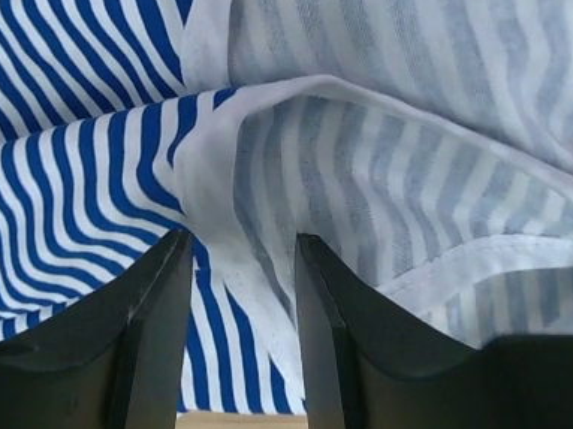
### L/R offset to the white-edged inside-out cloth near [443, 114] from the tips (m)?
0.048 metres right.

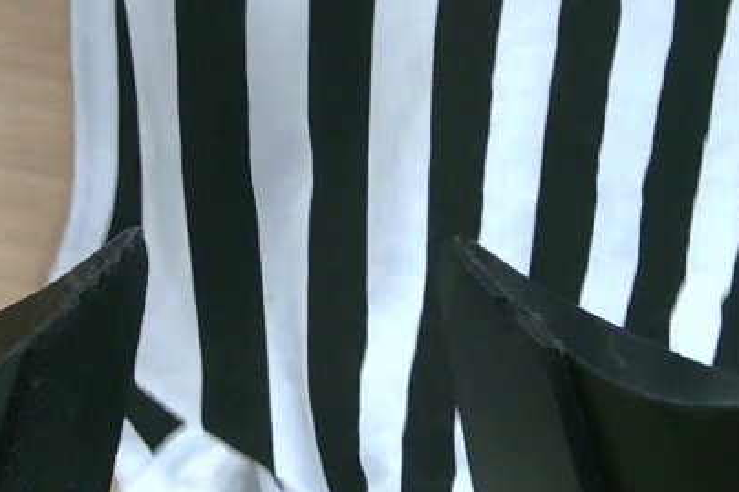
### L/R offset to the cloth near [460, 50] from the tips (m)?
0.047 metres right.

